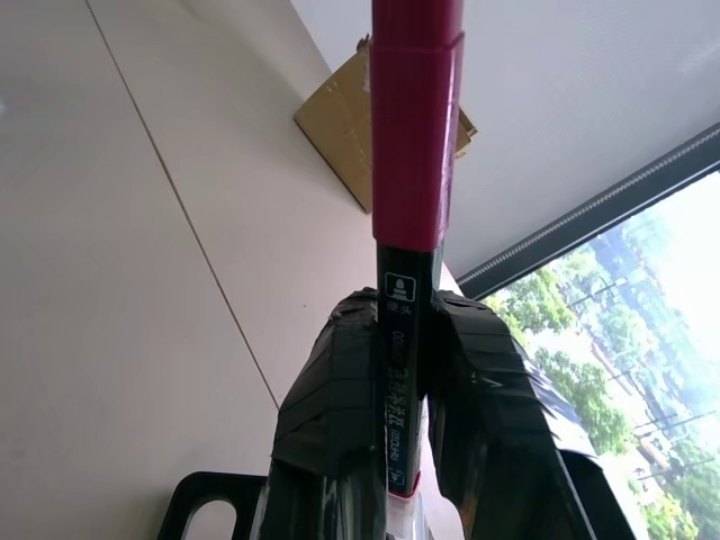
Does the camera see the spot at (639,86) at a greater distance than the spot at (334,143)?
=> Yes
